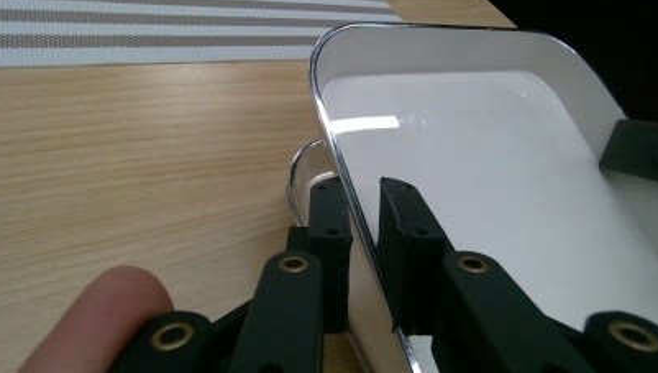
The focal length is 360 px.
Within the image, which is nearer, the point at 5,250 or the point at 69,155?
the point at 5,250

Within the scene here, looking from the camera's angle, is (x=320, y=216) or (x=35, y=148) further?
(x=35, y=148)

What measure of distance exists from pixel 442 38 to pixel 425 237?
0.132 meters

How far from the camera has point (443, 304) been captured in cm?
7.1

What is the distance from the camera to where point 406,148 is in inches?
6.31

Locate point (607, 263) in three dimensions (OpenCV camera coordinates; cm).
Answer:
(11.9, 3.3, 15.0)

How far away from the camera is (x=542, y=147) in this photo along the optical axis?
0.179 meters

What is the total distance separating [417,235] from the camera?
7.4 cm

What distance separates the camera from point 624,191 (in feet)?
0.562

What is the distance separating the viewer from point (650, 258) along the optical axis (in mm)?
159

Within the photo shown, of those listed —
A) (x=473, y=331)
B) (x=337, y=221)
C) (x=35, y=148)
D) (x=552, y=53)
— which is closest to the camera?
(x=473, y=331)

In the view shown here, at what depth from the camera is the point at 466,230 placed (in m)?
0.142

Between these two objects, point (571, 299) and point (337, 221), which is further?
point (571, 299)

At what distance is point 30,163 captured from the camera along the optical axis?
0.147 m

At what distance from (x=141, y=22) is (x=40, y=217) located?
13.9 cm

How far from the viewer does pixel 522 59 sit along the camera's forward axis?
0.197 meters

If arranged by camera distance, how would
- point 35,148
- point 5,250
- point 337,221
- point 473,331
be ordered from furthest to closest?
1. point 35,148
2. point 5,250
3. point 337,221
4. point 473,331

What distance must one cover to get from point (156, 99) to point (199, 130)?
0.029 meters

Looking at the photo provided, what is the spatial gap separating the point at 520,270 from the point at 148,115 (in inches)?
7.23

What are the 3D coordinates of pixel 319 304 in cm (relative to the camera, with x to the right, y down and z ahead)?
(-0.2, 2.0, 5.9)

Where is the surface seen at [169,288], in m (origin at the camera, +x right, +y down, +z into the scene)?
(-0.061, 0.039, 0.135)

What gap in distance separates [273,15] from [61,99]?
155 millimetres

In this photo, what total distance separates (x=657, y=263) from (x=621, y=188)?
0.037 meters
